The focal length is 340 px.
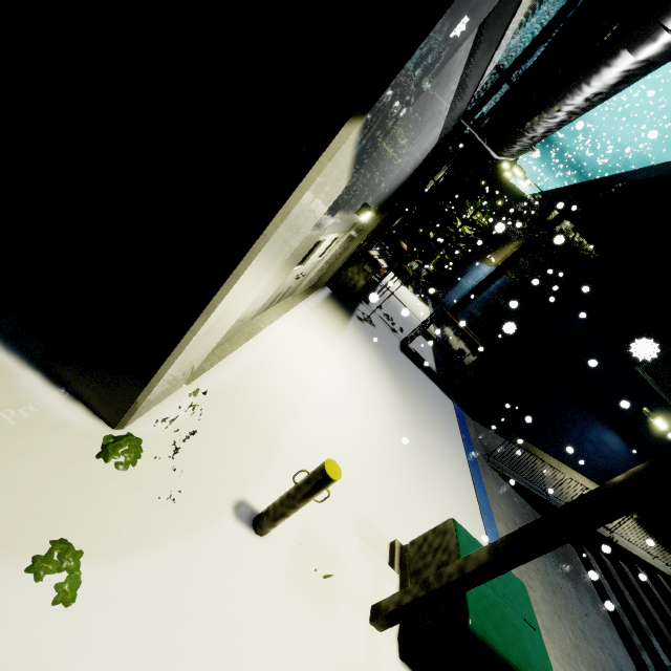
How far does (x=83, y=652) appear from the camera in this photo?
2104mm

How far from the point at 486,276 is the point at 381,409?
16277 mm

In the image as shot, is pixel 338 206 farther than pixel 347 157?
Yes

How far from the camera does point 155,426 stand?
11.3ft

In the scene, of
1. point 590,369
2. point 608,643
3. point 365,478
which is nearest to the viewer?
point 365,478

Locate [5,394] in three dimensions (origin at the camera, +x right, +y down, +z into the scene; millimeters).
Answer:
(-2710, 487, 2758)

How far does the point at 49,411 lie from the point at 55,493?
73 cm

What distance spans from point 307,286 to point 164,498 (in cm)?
723

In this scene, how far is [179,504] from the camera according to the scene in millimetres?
3100

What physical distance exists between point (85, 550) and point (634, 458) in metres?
17.2

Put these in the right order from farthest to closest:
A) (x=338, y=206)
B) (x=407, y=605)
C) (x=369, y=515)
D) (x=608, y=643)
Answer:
(x=608, y=643) → (x=369, y=515) → (x=338, y=206) → (x=407, y=605)

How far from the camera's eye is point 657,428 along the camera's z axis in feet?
40.5

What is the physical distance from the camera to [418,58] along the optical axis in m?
1.97

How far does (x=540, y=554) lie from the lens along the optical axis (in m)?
2.91

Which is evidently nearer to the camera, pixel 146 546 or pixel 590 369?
pixel 146 546

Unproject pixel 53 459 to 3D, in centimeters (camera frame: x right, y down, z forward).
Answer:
(-225, 99, 268)

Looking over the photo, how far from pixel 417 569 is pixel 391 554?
1.82 feet

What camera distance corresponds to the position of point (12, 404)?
9.00 ft

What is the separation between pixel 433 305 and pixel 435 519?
23.5m

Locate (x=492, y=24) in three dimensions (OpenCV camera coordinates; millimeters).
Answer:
(1464, -2903, 3133)

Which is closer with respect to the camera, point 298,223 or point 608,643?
point 298,223

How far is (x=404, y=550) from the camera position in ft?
15.4

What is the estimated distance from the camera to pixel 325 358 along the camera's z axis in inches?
302
